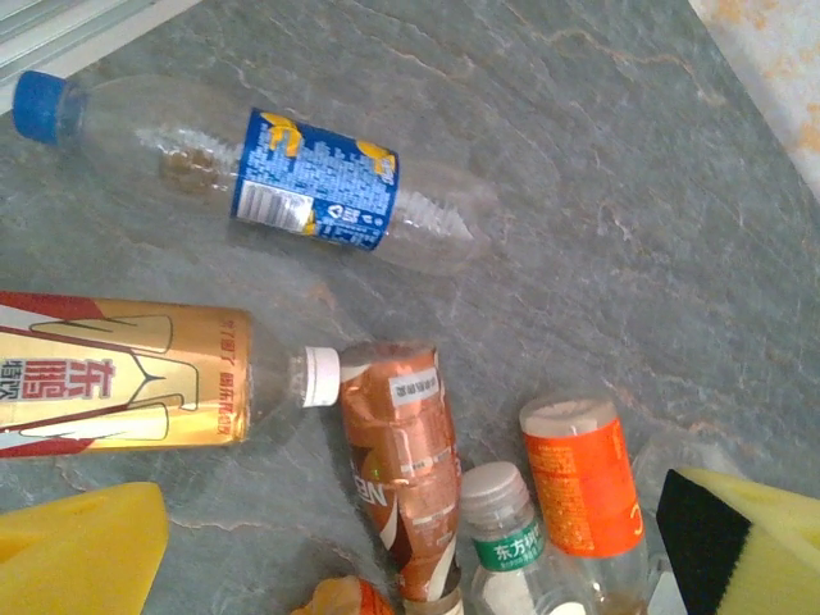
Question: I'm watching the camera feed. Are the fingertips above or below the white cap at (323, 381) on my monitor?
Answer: The fingertips appear below the white cap at (323, 381) in the photo.

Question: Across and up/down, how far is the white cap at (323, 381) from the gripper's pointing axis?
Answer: Go 0.042m to the left and 0.067m down.

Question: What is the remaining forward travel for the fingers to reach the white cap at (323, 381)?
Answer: 0.136m or so.

